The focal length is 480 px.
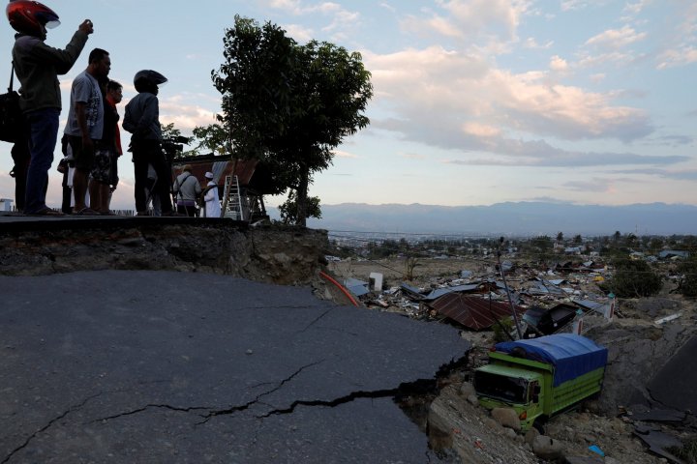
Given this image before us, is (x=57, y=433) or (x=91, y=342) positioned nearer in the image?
(x=57, y=433)

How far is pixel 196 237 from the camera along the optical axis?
15.3 ft

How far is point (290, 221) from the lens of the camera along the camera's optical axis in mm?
22344

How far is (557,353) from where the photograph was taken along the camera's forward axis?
575cm

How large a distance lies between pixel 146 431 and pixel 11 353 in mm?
909

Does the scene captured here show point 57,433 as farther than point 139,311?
No

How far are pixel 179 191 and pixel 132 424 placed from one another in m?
6.52

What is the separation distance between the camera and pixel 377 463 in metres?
2.10

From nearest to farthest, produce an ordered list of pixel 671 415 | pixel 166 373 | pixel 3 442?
1. pixel 3 442
2. pixel 166 373
3. pixel 671 415

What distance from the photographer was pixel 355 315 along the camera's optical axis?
398cm

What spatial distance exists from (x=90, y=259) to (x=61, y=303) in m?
0.89

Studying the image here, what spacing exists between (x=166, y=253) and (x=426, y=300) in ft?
28.1

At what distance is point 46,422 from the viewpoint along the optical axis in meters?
1.88

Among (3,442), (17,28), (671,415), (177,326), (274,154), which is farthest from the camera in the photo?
(274,154)

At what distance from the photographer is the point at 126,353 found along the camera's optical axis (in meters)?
2.54

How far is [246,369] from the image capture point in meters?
2.64

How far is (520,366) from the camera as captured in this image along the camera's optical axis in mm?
5723

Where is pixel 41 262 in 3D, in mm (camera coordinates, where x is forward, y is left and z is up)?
(3506, 2251, -223)

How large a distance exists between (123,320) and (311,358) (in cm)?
117

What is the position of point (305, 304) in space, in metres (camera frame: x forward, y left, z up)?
(4.04, 0.36, -0.61)

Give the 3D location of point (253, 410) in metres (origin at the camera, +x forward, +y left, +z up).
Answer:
(2.27, 0.45, -0.85)

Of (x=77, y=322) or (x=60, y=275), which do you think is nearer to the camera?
(x=77, y=322)

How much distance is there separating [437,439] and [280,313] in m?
1.57
